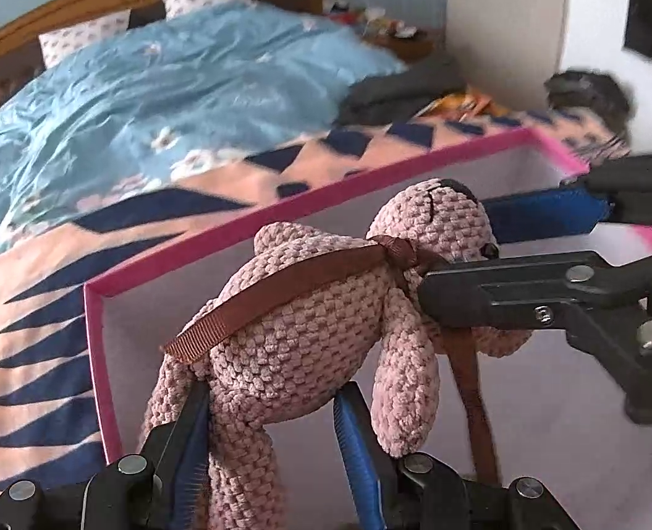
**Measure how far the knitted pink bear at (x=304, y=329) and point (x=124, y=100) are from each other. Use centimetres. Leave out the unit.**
81.7

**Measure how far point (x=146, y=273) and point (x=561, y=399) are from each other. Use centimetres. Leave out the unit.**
25.2

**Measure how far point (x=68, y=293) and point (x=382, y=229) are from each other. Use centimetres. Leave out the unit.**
29.3

